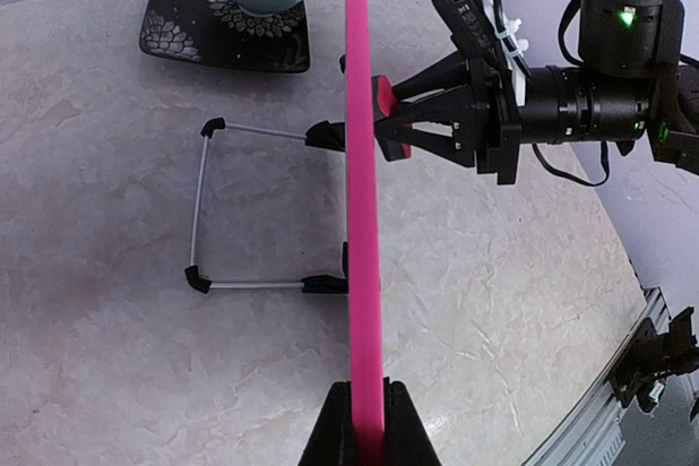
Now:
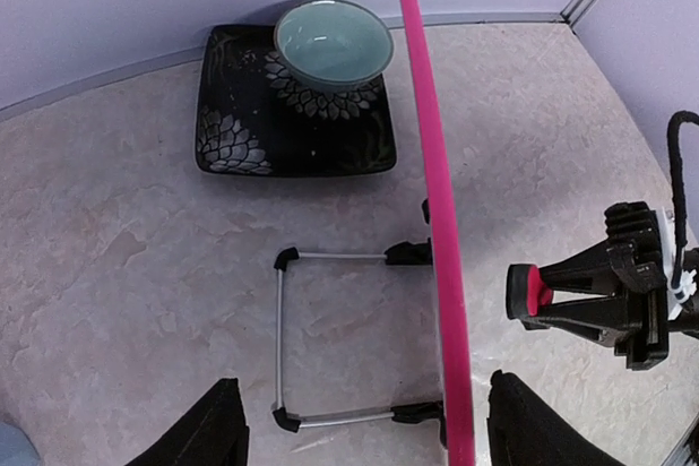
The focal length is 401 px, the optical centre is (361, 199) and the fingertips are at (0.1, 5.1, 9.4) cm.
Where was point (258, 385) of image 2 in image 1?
[164, 238]
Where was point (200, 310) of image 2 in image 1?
[121, 167]
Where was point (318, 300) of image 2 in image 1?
[229, 169]
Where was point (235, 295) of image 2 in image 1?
[155, 157]
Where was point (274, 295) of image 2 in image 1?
[191, 160]
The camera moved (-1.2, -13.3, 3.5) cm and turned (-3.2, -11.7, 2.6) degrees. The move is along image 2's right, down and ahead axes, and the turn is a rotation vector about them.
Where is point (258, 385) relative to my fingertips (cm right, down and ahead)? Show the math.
In image 1: (164, 238)
Lens distortion: too large to triangulate
Depth ≈ 29.9 cm
Right of the camera ≈ -8.5 cm
Down from the camera ≈ 15.3 cm
From the fingertips = (right, down, depth) - fingertips = (-8.5, 15.3, 29.9) - (0.1, 5.1, 9.4) = (-8.6, 10.2, 20.5) cm
Would the fingertips close on that exact spot? no
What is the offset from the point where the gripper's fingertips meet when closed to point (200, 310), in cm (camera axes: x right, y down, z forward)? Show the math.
In image 1: (121, 167)
Lens distortion: too large to triangulate
Depth ≈ 31.2 cm
Right of the camera ≈ -13.7 cm
Down from the camera ≈ 9.4 cm
From the fingertips = (right, down, depth) - fingertips = (-13.7, 9.4, 31.2) - (0.1, 5.1, 9.4) = (-13.8, 4.3, 21.8) cm
Would the fingertips close on that exact spot? no
